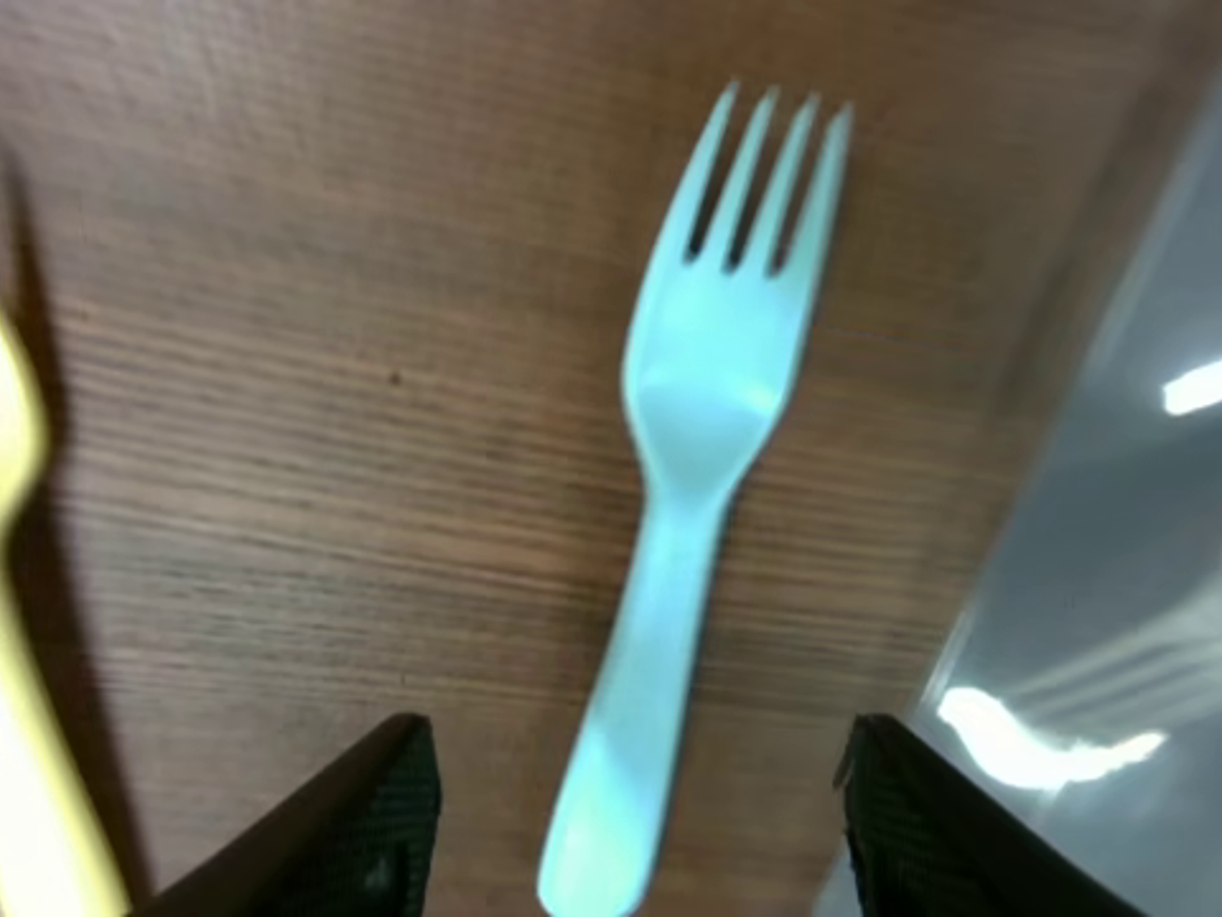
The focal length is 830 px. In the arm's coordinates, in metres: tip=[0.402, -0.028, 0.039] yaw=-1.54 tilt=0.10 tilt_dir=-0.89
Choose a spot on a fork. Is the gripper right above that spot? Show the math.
Fork: at (726, 304)
Going straight down, the gripper lands at: (624, 563)
Gap right in the image ≈ 0.015 m
Gap up in the image ≈ 0.043 m
Image right, in the arm's axes = (cos(yaw), sin(yaw)) = (cos(-1.54), sin(-1.54)) = (0.031, -1.000)
Image up, in the arm's axes = (-sin(yaw), cos(yaw)) = (1.000, 0.031)
Move = gap right × image right + gap up × image up = 0.015 × (0.031, -1.000) + 0.043 × (1.000, 0.031) = (0.043, -0.014) m
New position = tip + move = (0.402, -0.028) + (0.043, -0.014) = (0.445, -0.042) m
Length of the move = √(0.043² + (-0.014)²) = 0.045 m
Lined up (within 0.02 m)? 0.045 ≥ 0.02, so no
